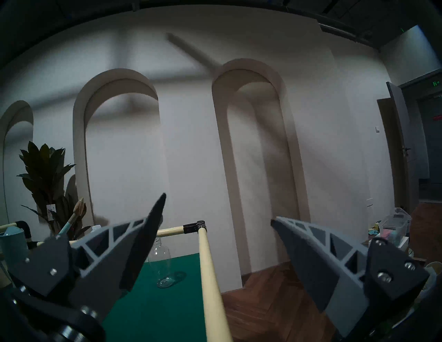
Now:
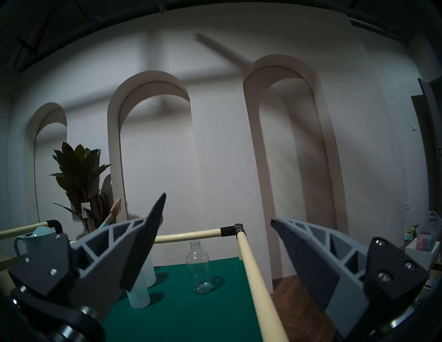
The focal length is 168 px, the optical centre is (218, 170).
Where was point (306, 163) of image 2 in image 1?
[271, 163]
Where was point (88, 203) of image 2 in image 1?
[54, 205]
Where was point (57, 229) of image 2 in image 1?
[26, 230]
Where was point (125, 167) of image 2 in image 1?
[91, 167]
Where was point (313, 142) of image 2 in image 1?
[278, 143]
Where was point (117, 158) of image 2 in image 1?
[82, 157]
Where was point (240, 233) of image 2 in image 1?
[200, 229]
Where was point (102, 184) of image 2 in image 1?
[66, 185]
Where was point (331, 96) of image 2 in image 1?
[295, 100]
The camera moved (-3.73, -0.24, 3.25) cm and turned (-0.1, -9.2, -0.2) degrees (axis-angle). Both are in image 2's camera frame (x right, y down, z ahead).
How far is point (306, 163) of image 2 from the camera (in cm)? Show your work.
In image 1: (271, 163)
Lens distortion: small
Without the rotation = (271, 163) rotated by (0.1, 9.2, 0.2) degrees = (303, 162)
Disparity in x = 303 - 306 = -3 px, too small to triangulate
Depth ~ 164.1 cm
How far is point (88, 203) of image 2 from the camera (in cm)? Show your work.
In image 1: (54, 205)
Lens distortion: too large to triangulate
Depth ~ 127.4 cm
